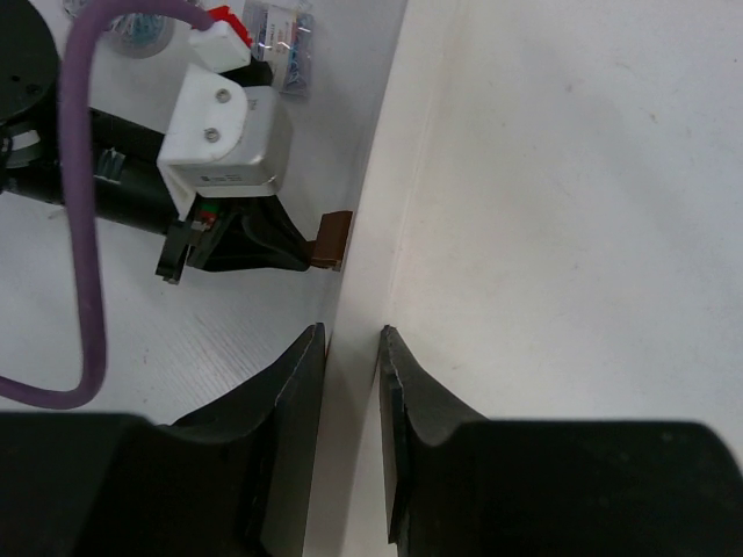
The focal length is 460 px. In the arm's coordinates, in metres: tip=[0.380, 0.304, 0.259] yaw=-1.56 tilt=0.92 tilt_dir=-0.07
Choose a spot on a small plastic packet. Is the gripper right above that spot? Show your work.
Small plastic packet: at (280, 29)
Spot straight below the gripper: (352, 335)
Error right in the image ~ -0.047 m
Error up in the image ~ 0.231 m
Image right, in the arm's axes = (cos(yaw), sin(yaw)) = (cos(-1.56), sin(-1.56)) = (0.011, -1.000)
Image up, in the arm's axes = (-sin(yaw), cos(yaw)) = (1.000, 0.011)
Move = error right * image right + error up * image up = -0.047 * (0.011, -1.000) + 0.231 * (1.000, 0.011) = (0.230, 0.050) m
Target = tip + move = (0.380, 0.304) + (0.230, 0.050) = (0.610, 0.354) m
Distance to move = sqrt(0.230**2 + 0.050**2) = 0.235 m
Lined up (within 0.02 m)? 0.235 >= 0.02, so no
